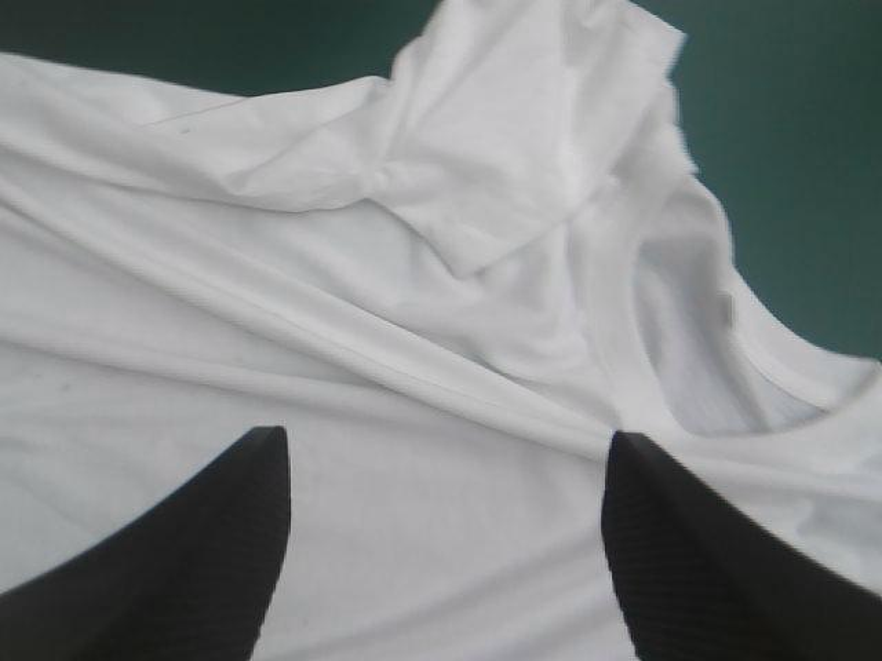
When the collar near 717,332 is dragged toward the photo's centre, which side of it trails, left or right?
right
I want a half-size crop that includes the collar near 717,332. Which half do I discard, right or left?
left
